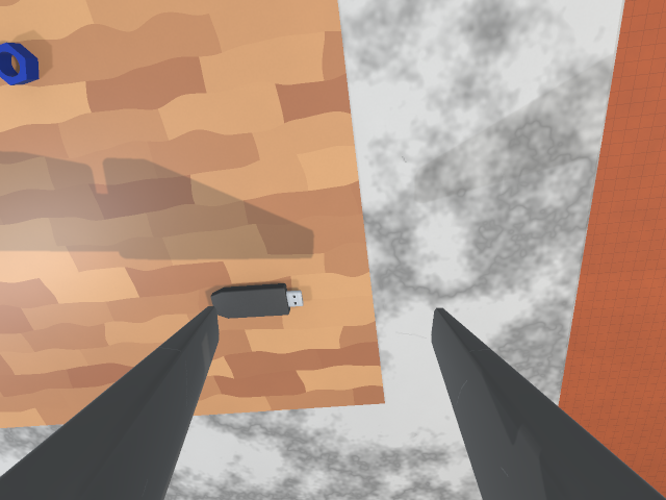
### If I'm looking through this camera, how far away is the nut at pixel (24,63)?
~14.5 centimetres.

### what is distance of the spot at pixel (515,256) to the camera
~17.5 centimetres.

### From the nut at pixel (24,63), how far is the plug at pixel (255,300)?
~12.7 centimetres.

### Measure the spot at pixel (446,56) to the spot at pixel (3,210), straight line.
~20.0 centimetres.

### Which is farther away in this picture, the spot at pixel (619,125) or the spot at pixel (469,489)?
The spot at pixel (619,125).

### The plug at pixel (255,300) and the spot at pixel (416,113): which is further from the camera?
The plug at pixel (255,300).

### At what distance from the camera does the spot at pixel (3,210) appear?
~17.8 centimetres.

